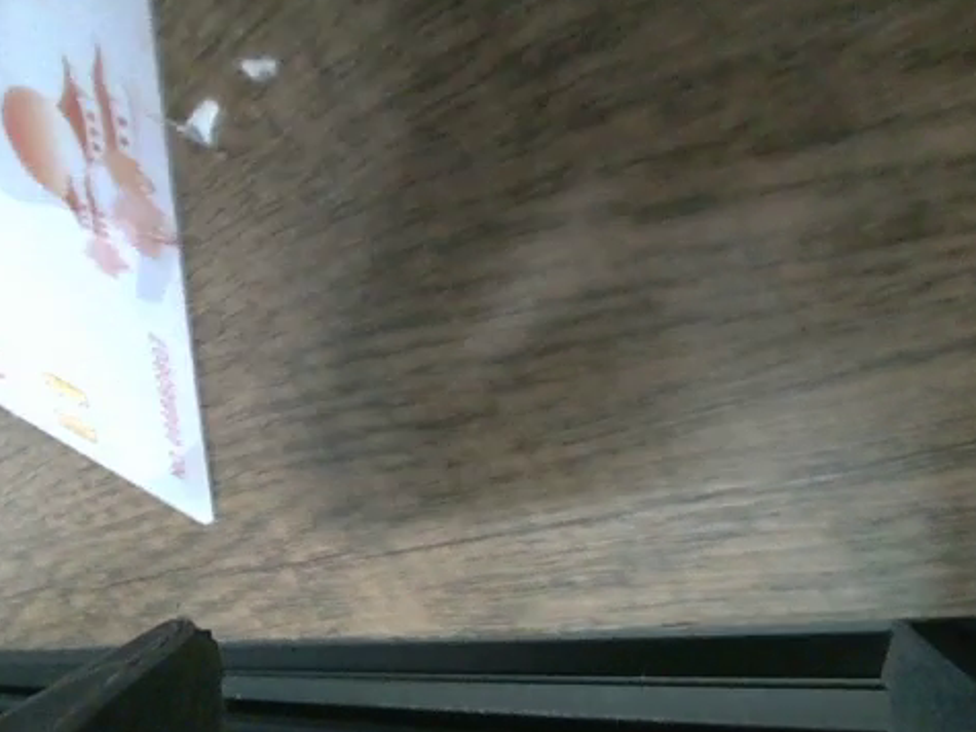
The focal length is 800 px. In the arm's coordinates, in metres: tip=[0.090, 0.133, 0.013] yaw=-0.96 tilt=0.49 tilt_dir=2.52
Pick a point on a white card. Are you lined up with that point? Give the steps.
White card: pixel (27, 149)
Going straight down, the gripper lands at: (562, 658)
Error right in the image: about -0.066 m
Error up in the image: about 0.054 m
Image right, in the arm's axes = (cos(yaw), sin(yaw)) = (cos(-0.96), sin(-0.96)) = (0.574, -0.819)
Image up, in the arm's axes = (-sin(yaw), cos(yaw)) = (0.819, 0.574)
Move = error right * image right + error up * image up = -0.066 * (0.574, -0.819) + 0.054 * (0.819, 0.574) = (0.006, 0.085) m
Goal = tip + move = (0.090, 0.133) + (0.006, 0.085) = (0.096, 0.218) m
Length of the move = sqrt(0.006^2 + 0.085^2) = 0.085 m
Lined up (within 0.02 m)? 0.085 >= 0.02, so no
